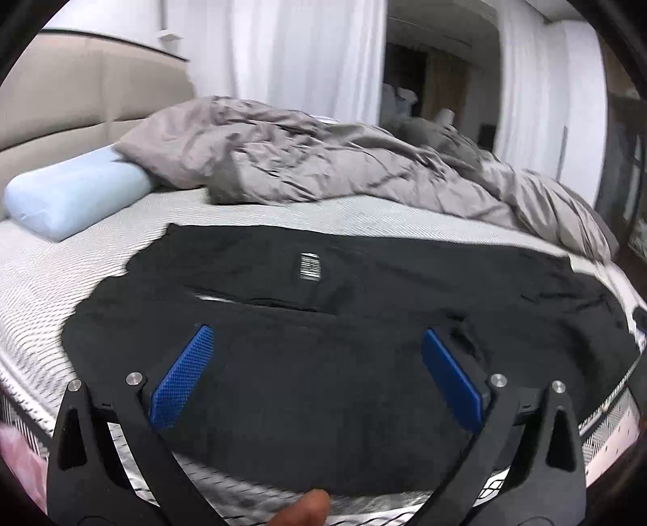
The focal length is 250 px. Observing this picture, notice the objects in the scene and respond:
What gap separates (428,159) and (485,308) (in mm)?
738

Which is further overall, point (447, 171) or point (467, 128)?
point (467, 128)

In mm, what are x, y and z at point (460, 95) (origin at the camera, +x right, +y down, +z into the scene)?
(2466, -2754, 3117)

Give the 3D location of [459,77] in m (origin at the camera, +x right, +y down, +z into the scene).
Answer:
(2.470, -3.082, 2.956)

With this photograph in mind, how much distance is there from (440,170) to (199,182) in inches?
33.66

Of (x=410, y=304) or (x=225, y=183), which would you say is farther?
(x=225, y=183)

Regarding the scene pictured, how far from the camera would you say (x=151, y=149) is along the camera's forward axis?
2.005ft

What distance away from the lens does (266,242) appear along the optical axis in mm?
418

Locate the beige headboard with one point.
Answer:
[80,101]

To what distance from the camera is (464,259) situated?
395mm

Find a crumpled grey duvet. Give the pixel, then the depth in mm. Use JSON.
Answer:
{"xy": [323, 162], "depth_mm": 778}

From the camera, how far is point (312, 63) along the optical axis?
159.5cm

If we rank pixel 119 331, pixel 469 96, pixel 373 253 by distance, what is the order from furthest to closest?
pixel 469 96
pixel 373 253
pixel 119 331

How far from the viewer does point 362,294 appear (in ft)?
1.044

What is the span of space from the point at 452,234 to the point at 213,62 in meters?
2.178

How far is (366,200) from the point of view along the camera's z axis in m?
0.755

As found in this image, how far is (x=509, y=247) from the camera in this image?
451 mm

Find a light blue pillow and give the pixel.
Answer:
[72, 198]

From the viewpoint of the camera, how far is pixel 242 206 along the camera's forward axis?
0.611 m

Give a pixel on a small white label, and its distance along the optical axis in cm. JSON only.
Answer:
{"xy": [310, 264], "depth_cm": 37.4}

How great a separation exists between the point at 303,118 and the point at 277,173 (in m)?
0.397
